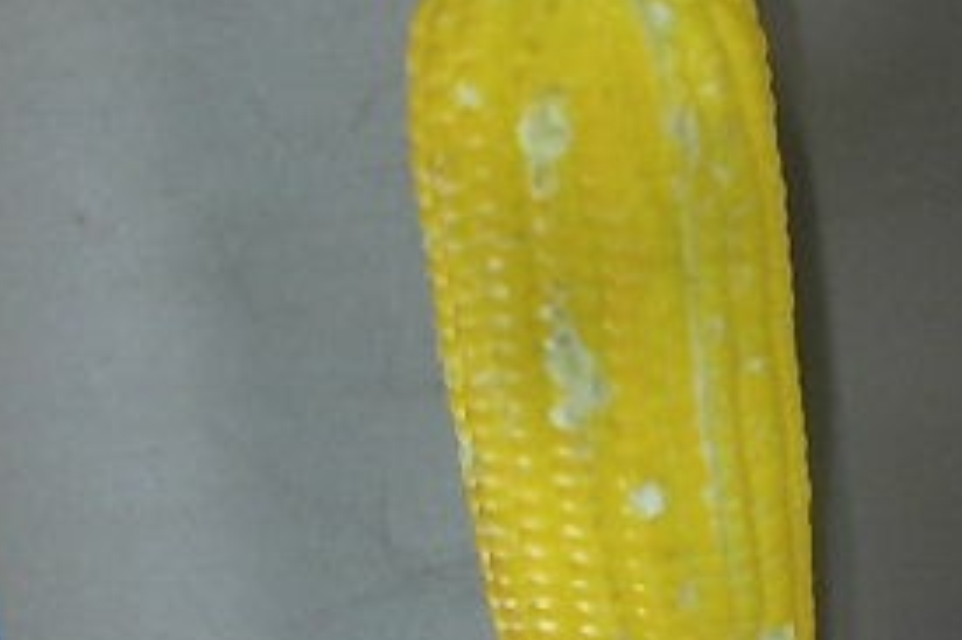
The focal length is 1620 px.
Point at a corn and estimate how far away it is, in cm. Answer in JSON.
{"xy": [592, 117], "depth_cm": 20.7}
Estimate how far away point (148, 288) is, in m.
0.261
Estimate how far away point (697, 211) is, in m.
0.213
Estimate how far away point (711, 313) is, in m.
0.216
